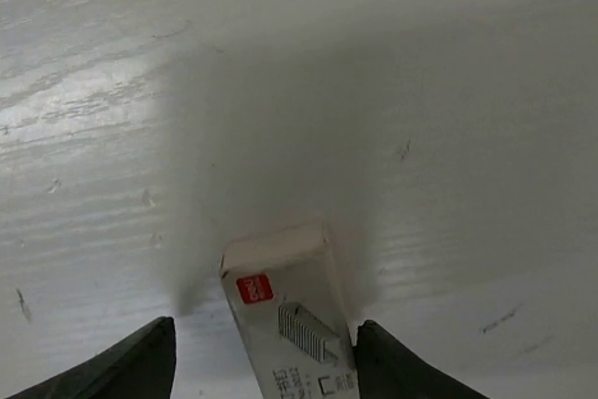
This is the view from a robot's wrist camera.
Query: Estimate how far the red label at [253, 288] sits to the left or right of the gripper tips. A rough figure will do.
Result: 2 millimeters left
